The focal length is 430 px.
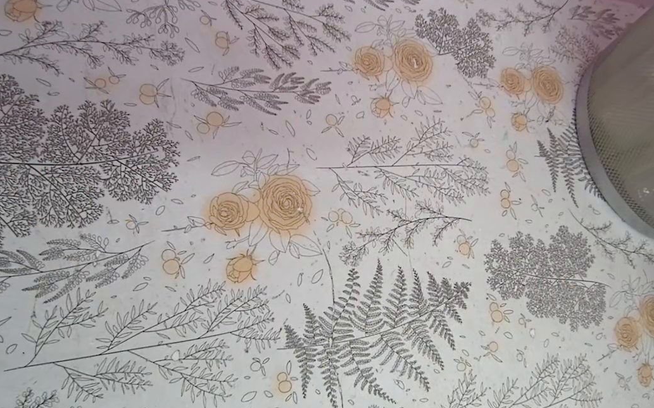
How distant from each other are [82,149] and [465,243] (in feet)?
0.94

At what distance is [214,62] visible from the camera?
1.136ft

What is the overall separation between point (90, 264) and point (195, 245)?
6.3 cm

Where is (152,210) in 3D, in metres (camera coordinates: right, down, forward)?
(-0.117, 0.006, 0.309)

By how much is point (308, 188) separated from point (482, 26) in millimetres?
235

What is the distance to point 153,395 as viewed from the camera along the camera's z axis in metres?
0.28

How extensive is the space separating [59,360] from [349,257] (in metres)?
0.19

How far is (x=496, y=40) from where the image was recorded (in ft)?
1.34

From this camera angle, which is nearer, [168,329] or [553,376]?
[168,329]

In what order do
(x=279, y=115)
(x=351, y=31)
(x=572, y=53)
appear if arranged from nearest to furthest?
(x=279, y=115)
(x=351, y=31)
(x=572, y=53)

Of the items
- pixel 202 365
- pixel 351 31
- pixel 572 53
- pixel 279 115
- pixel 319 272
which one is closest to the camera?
pixel 202 365

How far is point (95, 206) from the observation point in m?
0.30

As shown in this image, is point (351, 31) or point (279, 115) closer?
point (279, 115)

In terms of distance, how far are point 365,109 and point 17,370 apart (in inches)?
11.30

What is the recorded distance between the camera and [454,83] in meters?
0.39

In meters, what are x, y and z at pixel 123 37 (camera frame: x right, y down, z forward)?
(-0.144, -0.112, 0.338)

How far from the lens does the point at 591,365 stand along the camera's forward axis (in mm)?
338

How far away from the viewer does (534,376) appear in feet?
1.07

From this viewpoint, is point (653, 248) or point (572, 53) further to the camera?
point (572, 53)

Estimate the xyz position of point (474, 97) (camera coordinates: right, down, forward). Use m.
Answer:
(0.137, -0.091, 0.386)

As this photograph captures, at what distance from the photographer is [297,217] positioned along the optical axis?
326 millimetres

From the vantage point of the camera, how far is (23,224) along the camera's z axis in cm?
29.3

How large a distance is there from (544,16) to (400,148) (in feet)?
0.74
